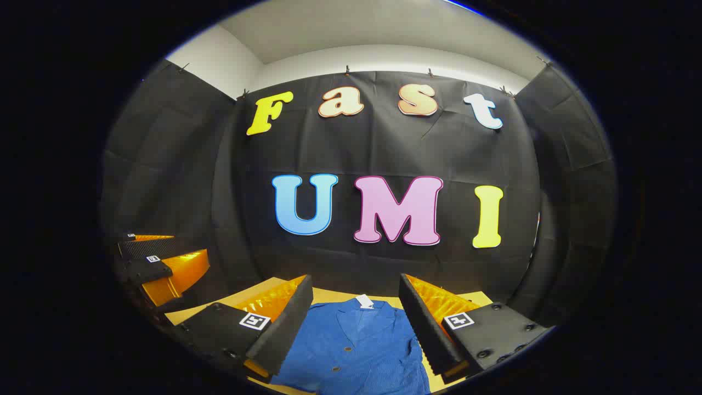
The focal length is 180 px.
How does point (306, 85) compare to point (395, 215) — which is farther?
point (306, 85)

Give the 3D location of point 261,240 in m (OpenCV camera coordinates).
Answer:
(-0.508, 0.246, 0.869)

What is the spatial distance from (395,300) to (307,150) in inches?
36.70

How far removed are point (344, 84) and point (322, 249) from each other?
3.513 ft

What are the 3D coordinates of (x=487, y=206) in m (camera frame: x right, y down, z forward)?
(0.600, 0.021, 0.616)

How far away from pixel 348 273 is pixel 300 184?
535mm

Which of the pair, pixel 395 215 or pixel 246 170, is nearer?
pixel 395 215

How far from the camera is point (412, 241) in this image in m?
0.686

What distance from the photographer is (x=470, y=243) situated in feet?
2.043

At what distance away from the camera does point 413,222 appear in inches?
27.12

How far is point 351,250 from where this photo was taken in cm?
76.2

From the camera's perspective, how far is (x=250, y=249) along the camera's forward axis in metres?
0.880

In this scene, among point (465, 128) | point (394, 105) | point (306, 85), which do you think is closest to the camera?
point (465, 128)

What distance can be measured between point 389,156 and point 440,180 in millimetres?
258

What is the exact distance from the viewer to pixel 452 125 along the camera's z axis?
2.282ft

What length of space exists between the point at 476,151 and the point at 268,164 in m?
1.071

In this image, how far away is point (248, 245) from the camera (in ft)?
2.865

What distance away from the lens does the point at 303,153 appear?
83.6 cm

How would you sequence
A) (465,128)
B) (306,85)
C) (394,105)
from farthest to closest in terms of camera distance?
(306,85), (394,105), (465,128)

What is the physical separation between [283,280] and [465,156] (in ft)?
3.915

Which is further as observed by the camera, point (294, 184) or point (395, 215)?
point (294, 184)

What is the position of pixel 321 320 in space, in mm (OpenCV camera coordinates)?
(-115, 498, 504)

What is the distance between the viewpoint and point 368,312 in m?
0.572
